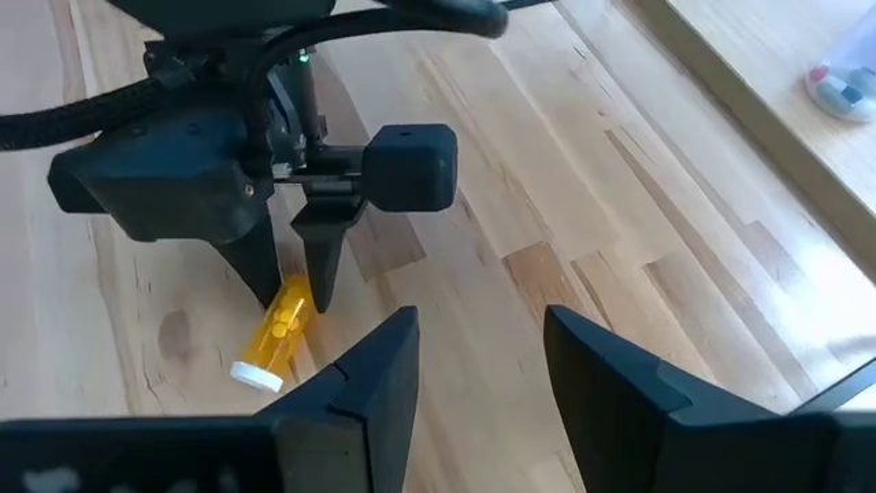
How far do the arm's fingertips sit from the bottle at x=281, y=312?
Answer:
approximately 17.3 cm
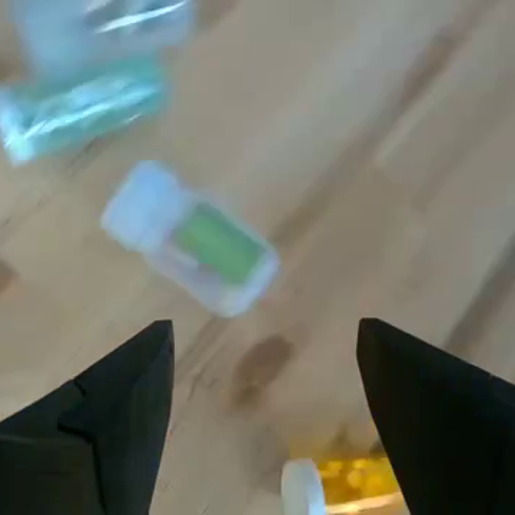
How far do the arm's fingertips sit from the green-label bottle at x=190, y=256?
Answer:
approximately 6.2 cm
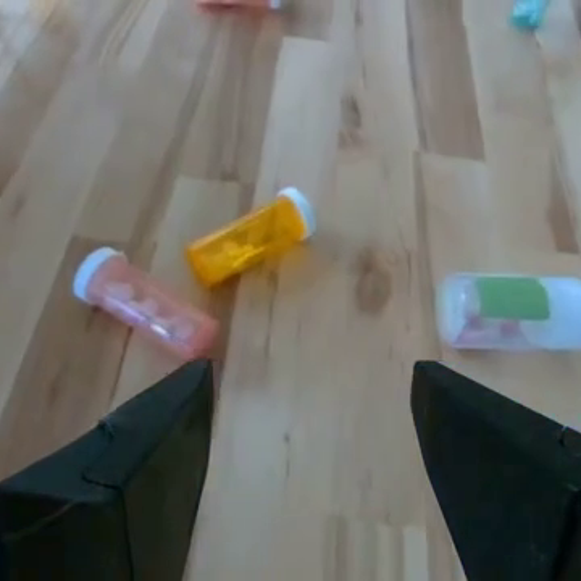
How far do the arm's fingertips sit from the green label at x=515, y=310?
Answer:
approximately 14.4 cm
